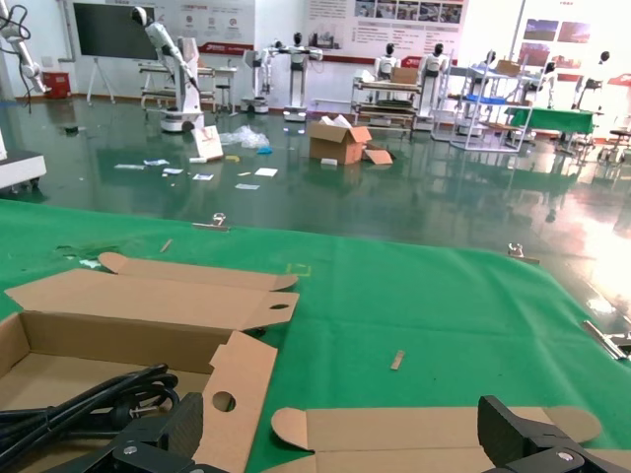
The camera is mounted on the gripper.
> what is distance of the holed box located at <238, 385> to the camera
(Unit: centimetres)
32.7 cm
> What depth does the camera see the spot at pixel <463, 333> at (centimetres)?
50.1 cm
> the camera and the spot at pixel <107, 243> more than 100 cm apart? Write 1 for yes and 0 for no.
0
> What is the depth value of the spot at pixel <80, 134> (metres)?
4.366 m
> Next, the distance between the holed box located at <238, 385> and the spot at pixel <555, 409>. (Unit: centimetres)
32.0 cm
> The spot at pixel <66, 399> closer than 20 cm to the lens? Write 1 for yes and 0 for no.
0
